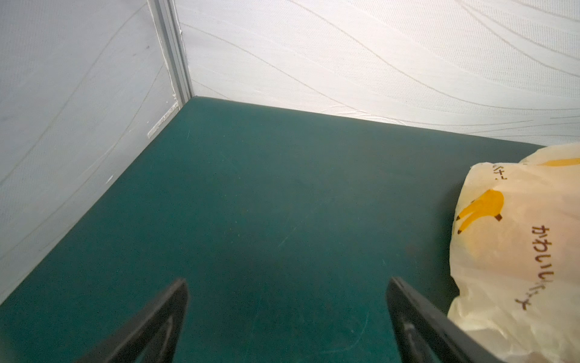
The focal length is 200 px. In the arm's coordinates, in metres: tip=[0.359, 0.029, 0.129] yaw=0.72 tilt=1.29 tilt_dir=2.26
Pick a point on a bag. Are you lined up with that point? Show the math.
Bag: at (517, 252)
Spot straight below the gripper: (277, 345)
Offset right in the image ≈ 0.198 m
Offset up in the image ≈ 0.047 m
Image right, in the arm's axes = (cos(yaw), sin(yaw)) = (cos(0.72), sin(0.72)) = (0.752, 0.659)
Image up, in the arm's axes = (-sin(yaw), cos(yaw)) = (-0.659, 0.752)
Move = offset right × image right + offset up × image up = 0.198 × (0.752, 0.659) + 0.047 × (-0.659, 0.752) = (0.118, 0.166) m
Target = tip + move = (0.359, 0.029) + (0.118, 0.166) = (0.477, 0.195) m
Length of the move = √(0.118² + 0.166²) = 0.204 m
Lined up (within 0.02 m)? 0.204 ≥ 0.02, so no
